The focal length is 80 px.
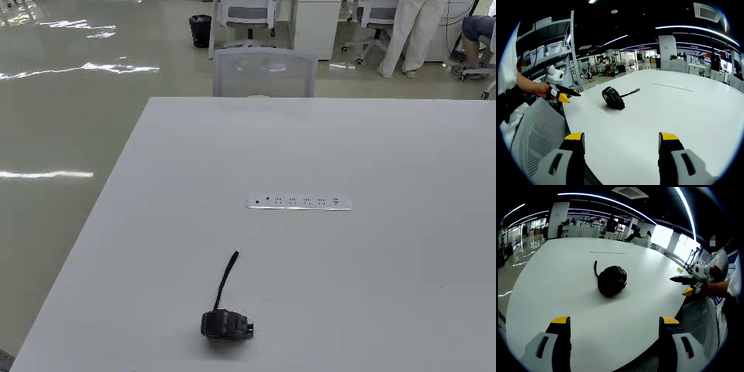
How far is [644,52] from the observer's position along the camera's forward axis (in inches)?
205.18

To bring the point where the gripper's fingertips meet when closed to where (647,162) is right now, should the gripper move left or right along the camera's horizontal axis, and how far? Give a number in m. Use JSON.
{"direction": "right", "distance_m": 0.051}

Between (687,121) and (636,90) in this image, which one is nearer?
(687,121)

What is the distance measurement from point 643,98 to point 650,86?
0.169 m

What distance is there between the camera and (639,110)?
312mm

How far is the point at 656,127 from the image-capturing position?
0.712ft

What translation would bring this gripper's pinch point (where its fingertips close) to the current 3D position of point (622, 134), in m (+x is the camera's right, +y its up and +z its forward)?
(-0.006, -0.052, 0.094)

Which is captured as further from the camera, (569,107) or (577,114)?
(569,107)

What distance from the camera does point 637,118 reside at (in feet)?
0.889

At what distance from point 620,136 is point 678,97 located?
13.15 inches

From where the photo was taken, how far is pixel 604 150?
170mm

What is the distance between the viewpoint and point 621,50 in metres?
5.272

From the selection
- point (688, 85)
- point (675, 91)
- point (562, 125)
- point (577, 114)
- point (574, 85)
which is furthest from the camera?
point (574, 85)

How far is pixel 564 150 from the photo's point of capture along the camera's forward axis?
0.238ft

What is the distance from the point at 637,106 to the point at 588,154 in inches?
10.13

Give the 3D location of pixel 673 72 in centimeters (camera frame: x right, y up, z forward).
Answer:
(63.1, 27.8, 83.9)

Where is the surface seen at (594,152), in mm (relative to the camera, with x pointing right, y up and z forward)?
(-73, -150, 166)

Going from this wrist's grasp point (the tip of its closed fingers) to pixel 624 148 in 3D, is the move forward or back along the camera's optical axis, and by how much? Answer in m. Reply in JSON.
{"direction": "forward", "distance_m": 0.047}

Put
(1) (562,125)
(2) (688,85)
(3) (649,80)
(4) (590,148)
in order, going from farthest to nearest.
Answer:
(3) (649,80)
(2) (688,85)
(1) (562,125)
(4) (590,148)

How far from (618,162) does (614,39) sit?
5695mm

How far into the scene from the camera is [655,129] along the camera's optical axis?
21.1 cm

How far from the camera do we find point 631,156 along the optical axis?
0.489 feet

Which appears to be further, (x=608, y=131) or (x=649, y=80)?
(x=649, y=80)

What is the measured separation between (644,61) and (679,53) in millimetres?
3026

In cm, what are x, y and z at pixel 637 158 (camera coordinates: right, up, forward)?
(3.4, -14.4, 14.2)

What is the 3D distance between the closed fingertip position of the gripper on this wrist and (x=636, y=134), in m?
0.106

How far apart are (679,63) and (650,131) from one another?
1.101 meters
